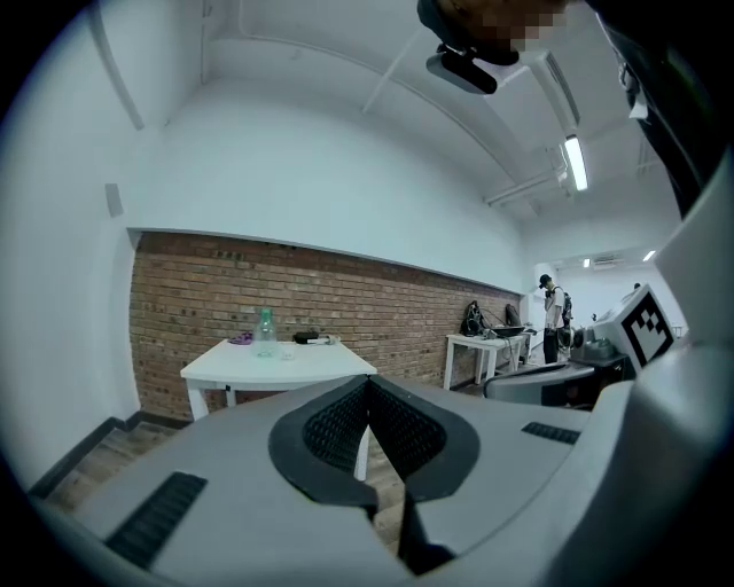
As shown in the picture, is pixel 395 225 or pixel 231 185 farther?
pixel 395 225

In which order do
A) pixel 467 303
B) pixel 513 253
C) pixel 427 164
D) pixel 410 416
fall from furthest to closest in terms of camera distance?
pixel 513 253 → pixel 467 303 → pixel 427 164 → pixel 410 416

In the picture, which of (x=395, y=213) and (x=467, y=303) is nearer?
(x=395, y=213)

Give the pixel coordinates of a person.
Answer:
(554, 304)

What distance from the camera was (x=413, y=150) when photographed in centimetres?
132.8

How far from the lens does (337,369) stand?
0.602m

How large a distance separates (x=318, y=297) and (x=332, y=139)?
1.168 metres

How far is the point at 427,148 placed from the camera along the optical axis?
140.8 centimetres

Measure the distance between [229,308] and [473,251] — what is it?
86.10 inches

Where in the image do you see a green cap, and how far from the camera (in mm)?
(266,313), 700 mm

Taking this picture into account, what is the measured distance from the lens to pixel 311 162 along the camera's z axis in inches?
37.91

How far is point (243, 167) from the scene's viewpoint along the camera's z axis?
78.8cm

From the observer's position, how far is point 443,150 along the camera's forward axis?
4.985 feet

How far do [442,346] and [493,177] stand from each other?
270.3cm

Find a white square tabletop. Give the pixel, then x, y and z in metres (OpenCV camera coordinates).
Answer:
[287, 365], at (-0.290, 0.273, 0.589)

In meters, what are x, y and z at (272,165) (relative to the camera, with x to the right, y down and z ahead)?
(-0.576, -0.792, 0.862)

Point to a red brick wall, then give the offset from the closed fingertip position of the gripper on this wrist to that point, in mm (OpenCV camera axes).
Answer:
(377,302), offset (91, 21, 1207)

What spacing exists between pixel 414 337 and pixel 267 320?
119.7 cm

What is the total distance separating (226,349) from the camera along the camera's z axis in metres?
0.629

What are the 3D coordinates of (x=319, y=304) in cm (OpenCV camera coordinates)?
(-30.3, 8.0, 113.2)

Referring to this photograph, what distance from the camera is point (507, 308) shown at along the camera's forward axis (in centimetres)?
228.6
